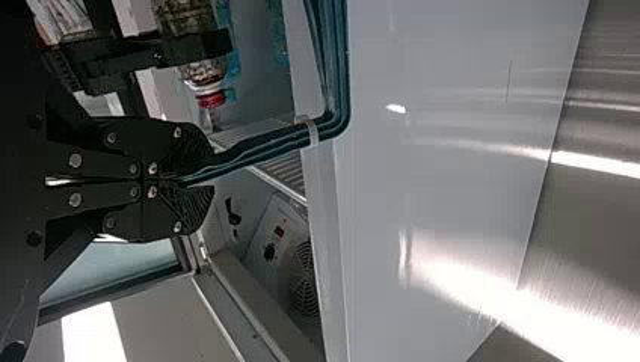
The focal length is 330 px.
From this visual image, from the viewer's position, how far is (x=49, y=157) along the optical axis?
0.320ft

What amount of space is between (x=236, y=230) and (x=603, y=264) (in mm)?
679

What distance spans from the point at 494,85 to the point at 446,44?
0.374 feet

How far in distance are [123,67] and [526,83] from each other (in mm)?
464

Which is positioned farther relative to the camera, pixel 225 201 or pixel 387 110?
pixel 225 201

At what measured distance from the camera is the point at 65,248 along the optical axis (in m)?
0.110

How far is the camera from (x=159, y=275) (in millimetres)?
676

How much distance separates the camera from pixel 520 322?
27.90 inches

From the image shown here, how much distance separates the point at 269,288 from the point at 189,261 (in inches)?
7.12

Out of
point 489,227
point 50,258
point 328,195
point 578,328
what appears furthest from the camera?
point 578,328

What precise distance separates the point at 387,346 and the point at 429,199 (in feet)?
0.599

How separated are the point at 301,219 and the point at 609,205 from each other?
522mm

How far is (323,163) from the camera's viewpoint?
0.241 metres

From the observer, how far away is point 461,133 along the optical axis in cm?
33.9

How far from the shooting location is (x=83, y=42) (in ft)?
1.012

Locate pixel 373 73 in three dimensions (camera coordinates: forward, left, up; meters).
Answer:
(0.234, -0.038, 0.076)

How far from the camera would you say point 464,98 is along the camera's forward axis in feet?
1.060

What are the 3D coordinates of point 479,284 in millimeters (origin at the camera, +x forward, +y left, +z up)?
(524, -256, -169)

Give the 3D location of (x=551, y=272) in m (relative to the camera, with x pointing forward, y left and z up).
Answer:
(0.631, -0.451, -0.181)

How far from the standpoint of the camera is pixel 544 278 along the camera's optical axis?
0.645 meters

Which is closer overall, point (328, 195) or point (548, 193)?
point (328, 195)

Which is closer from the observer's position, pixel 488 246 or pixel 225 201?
pixel 488 246

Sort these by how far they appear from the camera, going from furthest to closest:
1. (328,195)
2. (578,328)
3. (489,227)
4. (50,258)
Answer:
1. (578,328)
2. (489,227)
3. (328,195)
4. (50,258)
